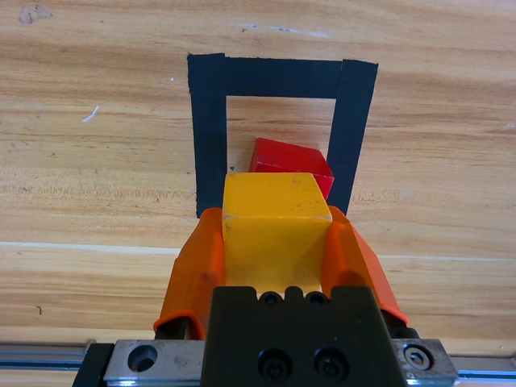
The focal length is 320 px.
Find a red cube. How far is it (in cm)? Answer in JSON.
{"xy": [272, 156], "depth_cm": 16.9}
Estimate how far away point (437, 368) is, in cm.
7.3
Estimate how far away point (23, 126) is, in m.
0.19
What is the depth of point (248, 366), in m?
0.06
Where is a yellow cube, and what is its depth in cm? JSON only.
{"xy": [276, 215], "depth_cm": 12.1}
